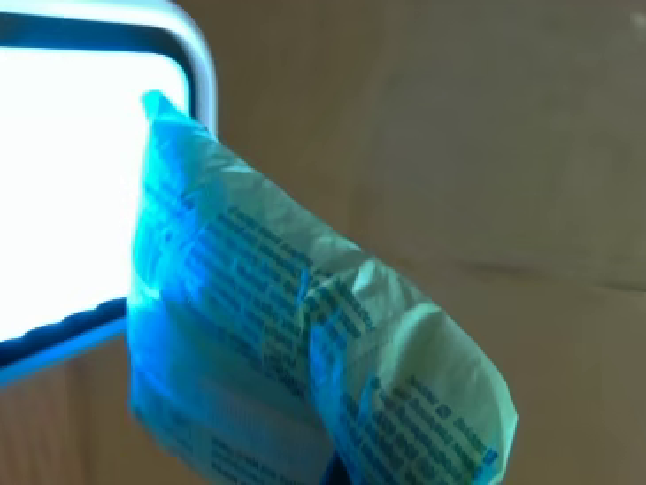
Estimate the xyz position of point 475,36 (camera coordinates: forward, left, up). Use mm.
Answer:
(204, -55, 74)

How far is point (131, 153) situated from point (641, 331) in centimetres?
19.7

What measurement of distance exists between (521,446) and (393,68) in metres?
0.173

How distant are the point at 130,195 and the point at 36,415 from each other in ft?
0.493

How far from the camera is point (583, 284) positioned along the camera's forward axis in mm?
219

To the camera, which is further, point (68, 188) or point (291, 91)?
point (291, 91)

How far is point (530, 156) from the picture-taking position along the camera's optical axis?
21.0 cm

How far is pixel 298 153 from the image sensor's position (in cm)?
23.7

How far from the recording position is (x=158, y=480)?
304 millimetres

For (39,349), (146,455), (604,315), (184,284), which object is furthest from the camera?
(146,455)

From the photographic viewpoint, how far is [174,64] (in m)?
0.150

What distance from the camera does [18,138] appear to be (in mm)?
127

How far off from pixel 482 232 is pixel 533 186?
0.027 metres

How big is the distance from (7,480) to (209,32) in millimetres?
194

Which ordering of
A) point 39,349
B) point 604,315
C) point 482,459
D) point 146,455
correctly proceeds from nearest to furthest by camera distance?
1. point 482,459
2. point 39,349
3. point 604,315
4. point 146,455

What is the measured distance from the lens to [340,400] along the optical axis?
81mm

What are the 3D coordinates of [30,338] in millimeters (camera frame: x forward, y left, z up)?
(136, 64, -22)

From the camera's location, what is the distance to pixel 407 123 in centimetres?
22.0

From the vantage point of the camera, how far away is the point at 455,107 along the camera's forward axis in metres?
0.214

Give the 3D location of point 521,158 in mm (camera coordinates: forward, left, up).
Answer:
(212, -76, 32)

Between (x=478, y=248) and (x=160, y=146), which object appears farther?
(x=478, y=248)

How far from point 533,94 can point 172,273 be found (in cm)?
15.4

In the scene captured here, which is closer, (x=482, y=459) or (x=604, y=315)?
(x=482, y=459)
